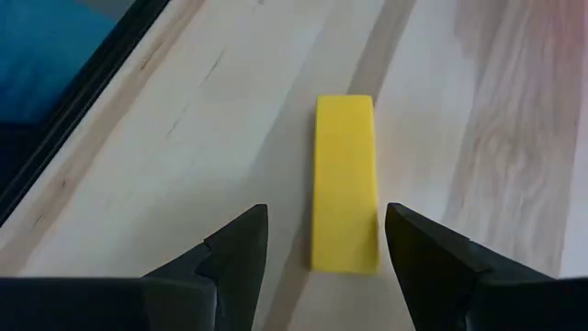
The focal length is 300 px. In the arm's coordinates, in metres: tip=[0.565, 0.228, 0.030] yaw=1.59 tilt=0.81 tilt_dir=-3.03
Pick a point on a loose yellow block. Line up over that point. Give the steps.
Loose yellow block: at (344, 182)
Where the gripper would land: (326, 220)
Gap right in the image ≈ 0.008 m
Gap up in the image ≈ 0.015 m
Image right, in the arm's axes = (cos(yaw), sin(yaw)) = (cos(1.59), sin(1.59)) = (-0.019, 1.000)
Image up, in the arm's axes = (-sin(yaw), cos(yaw)) = (-1.000, -0.019)
Move = gap right · image right + gap up · image up = 0.008 · (-0.019, 1.000) + 0.015 · (-1.000, -0.019) = (-0.015, 0.008) m
Target = tip + move = (0.565, 0.228) + (-0.015, 0.008) = (0.550, 0.236) m
Distance to move = √((-0.015)² + 0.008²) = 0.017 m
Lined up to begin with (within 0.02 m)? 0.017 < 0.02, so yes
